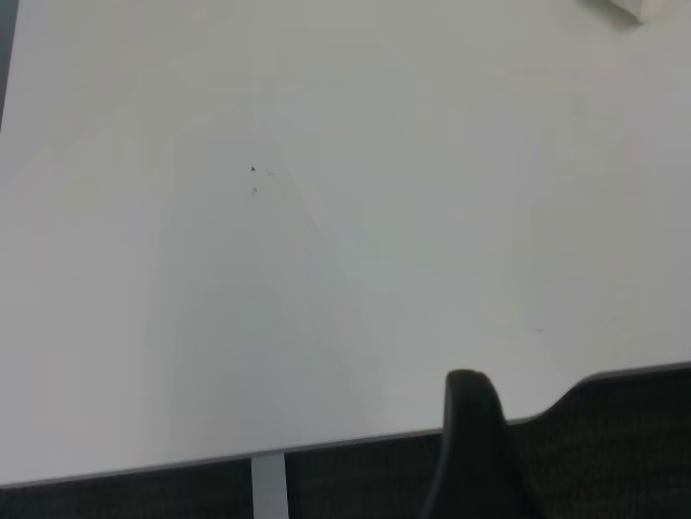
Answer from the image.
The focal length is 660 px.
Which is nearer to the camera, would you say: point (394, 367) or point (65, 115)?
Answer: Point (394, 367).
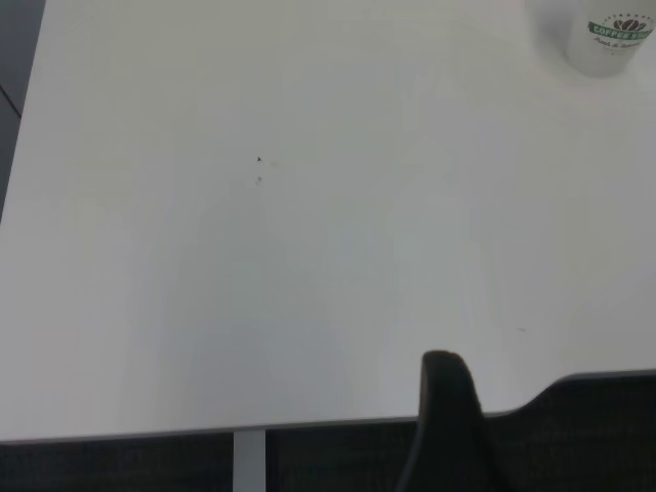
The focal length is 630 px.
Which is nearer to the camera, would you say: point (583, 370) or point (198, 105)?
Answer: Point (583, 370).
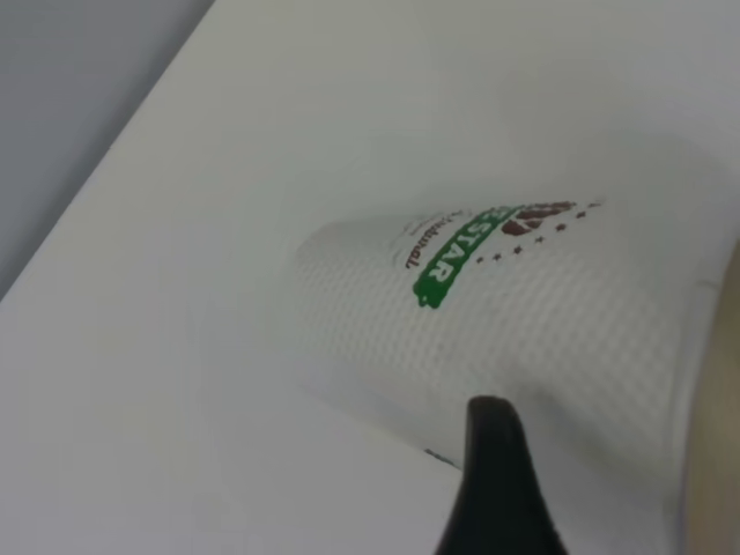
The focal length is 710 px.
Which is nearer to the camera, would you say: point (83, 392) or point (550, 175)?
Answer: Point (550, 175).
